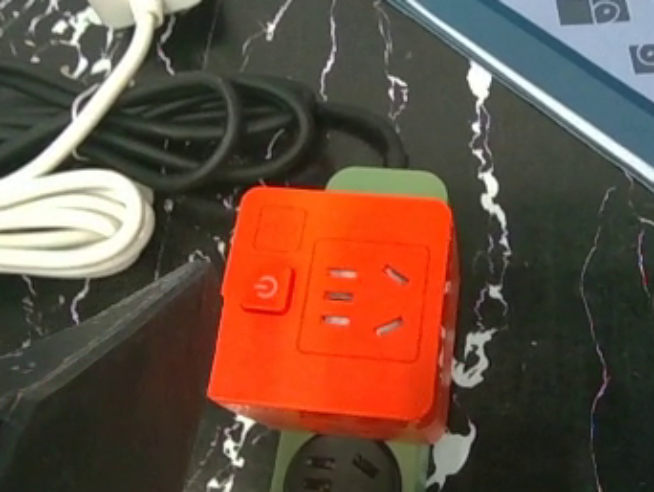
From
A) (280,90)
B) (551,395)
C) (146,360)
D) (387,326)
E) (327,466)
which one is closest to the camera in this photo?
(146,360)

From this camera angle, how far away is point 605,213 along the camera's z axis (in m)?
0.282

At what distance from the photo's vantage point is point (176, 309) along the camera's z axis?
132 mm

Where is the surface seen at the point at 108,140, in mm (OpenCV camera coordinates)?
(-85, -42, 310)

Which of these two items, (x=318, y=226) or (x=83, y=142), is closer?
(x=318, y=226)

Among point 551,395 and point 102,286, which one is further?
point 102,286

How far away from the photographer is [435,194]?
0.876ft

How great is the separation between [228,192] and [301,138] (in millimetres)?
42

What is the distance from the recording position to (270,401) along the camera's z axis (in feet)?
0.636

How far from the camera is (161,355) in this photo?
126 mm

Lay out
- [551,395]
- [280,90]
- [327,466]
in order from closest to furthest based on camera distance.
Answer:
1. [327,466]
2. [551,395]
3. [280,90]

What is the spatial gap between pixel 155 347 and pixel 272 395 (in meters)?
0.074

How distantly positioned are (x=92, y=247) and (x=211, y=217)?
47 millimetres

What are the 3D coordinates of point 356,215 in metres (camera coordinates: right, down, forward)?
(0.008, -0.008, 0.205)

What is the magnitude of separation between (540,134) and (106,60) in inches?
7.92

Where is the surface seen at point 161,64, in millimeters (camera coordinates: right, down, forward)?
(-74, -83, 350)

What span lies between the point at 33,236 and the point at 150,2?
0.107m

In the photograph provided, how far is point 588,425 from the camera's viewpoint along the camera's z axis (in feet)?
0.844

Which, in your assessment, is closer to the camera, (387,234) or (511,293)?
(387,234)

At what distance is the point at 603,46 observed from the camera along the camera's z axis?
0.304 metres

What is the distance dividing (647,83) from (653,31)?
2.7 centimetres

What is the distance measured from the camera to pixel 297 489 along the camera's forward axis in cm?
24.2

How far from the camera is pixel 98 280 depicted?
31.8cm
